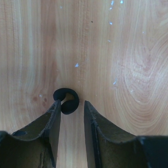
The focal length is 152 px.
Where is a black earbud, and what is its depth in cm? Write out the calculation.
Position in the image: (70, 108)
Edges: (60, 88), (74, 111)
Span in pixels = sqrt((74 - 60)**2 + (111 - 88)**2) = 27 px
True span ~ 2.7 cm
Depth = focal length * true span / span in pixels = 152 * 2.7 / 27 = 15.2 cm
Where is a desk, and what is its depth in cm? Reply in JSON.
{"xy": [151, 70], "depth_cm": 13.8}
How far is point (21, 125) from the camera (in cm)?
17.7
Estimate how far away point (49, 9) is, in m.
0.134
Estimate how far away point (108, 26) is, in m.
0.131
